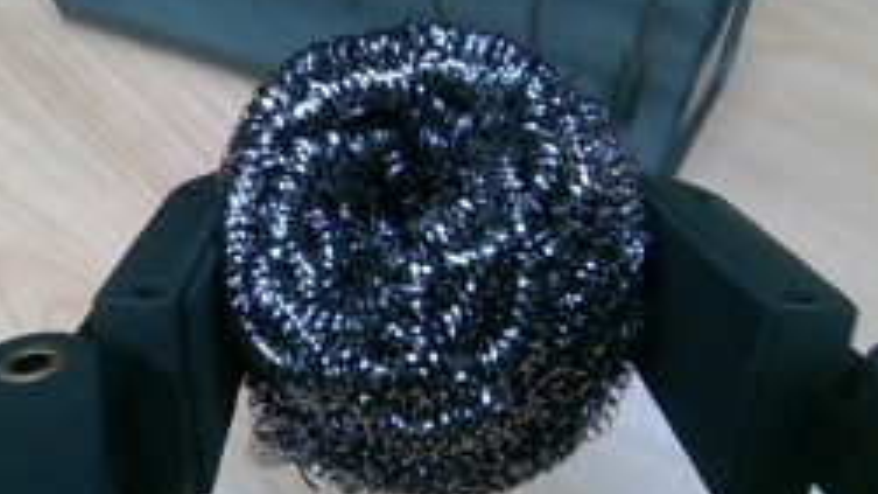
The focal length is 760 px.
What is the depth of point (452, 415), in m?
0.080
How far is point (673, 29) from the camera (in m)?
0.229
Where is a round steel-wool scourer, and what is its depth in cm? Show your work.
Pixel: (435, 211)
Edge pixels: (225, 264), (641, 264)
Size in the image = 641 - 225 = 416 px
True size: about 4.7 cm
Depth = focal length * true size / size in the image = 760 * 4.7 / 416 = 8.6 cm
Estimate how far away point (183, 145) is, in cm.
25.7
